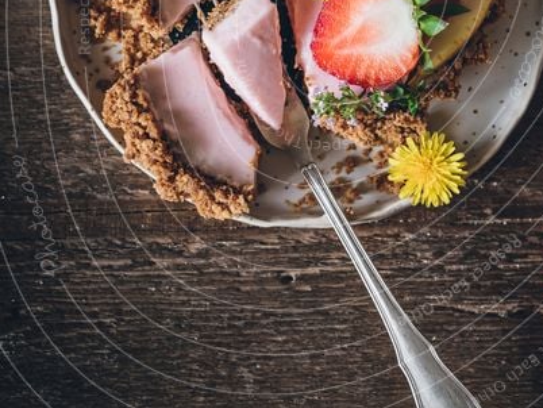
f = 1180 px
Question: Looking at this picture, how long is the green herb sprig at [366, 103]?
Answer: 4.2 centimeters

Question: What would you say the width of the cake slice at [185, 131] is?
Answer: 4.3 centimeters

Question: Find the depth of the green herb sprig at [366, 103].
Answer: 45.2 centimeters

Question: the depth at the speckled white plate at [280, 179]?
Answer: 46.4 centimeters

Question: In this picture, how far from the camera is the silver fork at [409, 345]?
Answer: 46.9 centimeters

